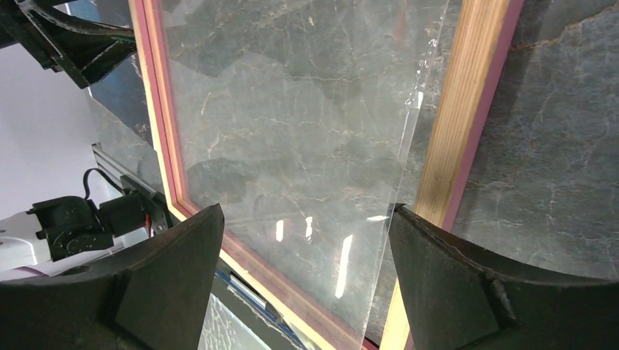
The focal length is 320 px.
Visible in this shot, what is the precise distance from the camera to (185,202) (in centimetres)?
40.8

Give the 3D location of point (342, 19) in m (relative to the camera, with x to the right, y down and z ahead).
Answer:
(0.019, -0.086, 0.171)

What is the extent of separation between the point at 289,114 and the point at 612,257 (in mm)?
184

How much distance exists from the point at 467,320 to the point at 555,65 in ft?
0.33

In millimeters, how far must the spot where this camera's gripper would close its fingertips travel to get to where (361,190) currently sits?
63

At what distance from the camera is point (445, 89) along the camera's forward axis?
13.6 centimetres

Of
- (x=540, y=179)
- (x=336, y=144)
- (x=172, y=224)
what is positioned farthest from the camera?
(x=172, y=224)

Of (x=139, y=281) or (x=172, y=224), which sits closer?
(x=139, y=281)

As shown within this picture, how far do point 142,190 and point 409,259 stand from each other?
1.712ft

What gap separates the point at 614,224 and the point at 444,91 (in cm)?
8.1

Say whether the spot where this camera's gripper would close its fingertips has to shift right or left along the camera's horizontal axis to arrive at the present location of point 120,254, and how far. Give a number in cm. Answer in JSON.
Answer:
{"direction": "left", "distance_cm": 5.0}

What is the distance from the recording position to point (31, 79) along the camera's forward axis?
630 millimetres

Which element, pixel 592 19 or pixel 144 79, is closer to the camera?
pixel 592 19

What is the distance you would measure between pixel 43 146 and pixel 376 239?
2.570 feet

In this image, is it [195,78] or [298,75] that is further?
[195,78]

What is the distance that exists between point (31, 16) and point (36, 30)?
0.02 metres

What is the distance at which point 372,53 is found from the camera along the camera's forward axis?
16.5cm

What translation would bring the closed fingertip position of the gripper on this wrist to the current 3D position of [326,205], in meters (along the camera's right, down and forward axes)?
(0.015, 0.005, 0.079)

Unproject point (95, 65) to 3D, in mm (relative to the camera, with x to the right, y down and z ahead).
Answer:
(-212, -110, 311)

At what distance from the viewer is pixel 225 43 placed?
25.1cm

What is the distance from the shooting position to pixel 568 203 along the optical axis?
0.415 ft

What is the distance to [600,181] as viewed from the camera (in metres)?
0.12

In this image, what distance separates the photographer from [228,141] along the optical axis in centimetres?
29.7

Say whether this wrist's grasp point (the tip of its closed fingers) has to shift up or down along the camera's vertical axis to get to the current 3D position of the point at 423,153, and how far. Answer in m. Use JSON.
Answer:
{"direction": "up", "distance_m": 0.029}

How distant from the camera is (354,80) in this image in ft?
0.59

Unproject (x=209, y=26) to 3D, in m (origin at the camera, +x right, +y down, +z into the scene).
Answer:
(-0.081, -0.124, 0.259)

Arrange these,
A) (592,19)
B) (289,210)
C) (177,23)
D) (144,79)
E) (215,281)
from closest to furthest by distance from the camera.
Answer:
(592,19) → (289,210) → (177,23) → (144,79) → (215,281)
